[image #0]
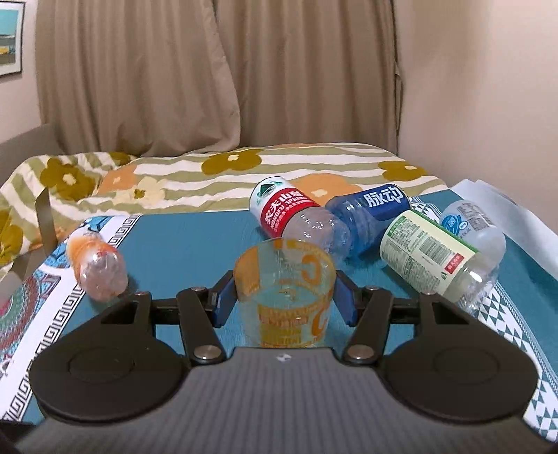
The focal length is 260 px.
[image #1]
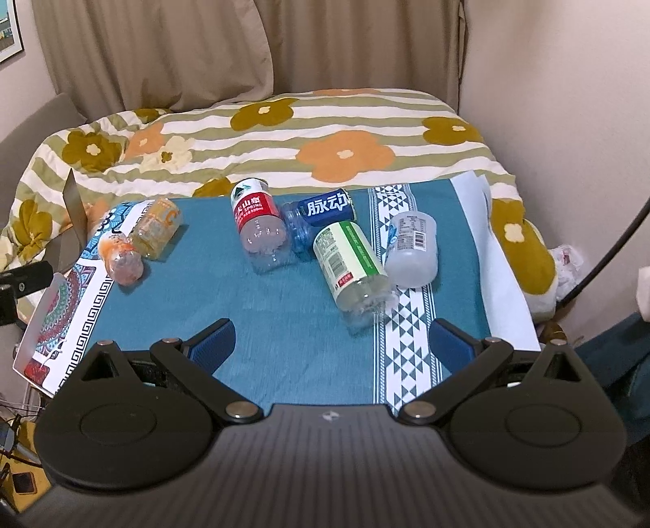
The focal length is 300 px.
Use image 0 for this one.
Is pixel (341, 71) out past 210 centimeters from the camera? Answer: nope
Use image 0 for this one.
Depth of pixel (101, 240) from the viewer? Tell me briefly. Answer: 23.0 centimeters, roughly.
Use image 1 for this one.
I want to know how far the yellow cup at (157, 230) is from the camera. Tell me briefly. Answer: Looks like 38.8 centimeters.
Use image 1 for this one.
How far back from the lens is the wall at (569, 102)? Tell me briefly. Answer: The wall at (569, 102) sits about 54.7 centimeters away.
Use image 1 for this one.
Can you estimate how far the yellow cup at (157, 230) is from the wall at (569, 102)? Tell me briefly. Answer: About 98.0 centimeters.
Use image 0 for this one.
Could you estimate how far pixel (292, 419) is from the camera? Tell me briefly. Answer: That's 3.7 centimeters.
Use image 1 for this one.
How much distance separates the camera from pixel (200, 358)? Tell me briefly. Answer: That's 9.7 centimeters.
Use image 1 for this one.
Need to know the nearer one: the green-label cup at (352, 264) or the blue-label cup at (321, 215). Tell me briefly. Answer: The closer one is the green-label cup.
